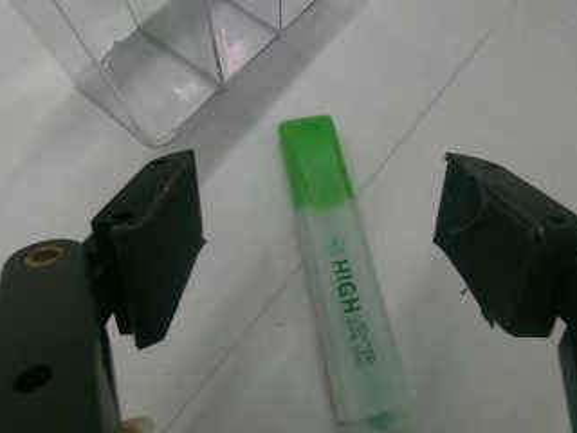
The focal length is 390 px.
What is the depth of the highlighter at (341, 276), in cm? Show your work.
True size ~ 2.3 cm
Edge pixels: (310, 283), (374, 270)
Size in pixels = sqrt((374 - 310)**2 + (283 - 270)**2) = 65 px
Distance from the camera = focal length * true size / size in pixels = 390 * 2.3 / 65 = 13.8 cm
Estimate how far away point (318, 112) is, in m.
0.178
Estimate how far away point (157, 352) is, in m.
0.143
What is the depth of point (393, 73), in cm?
18.7
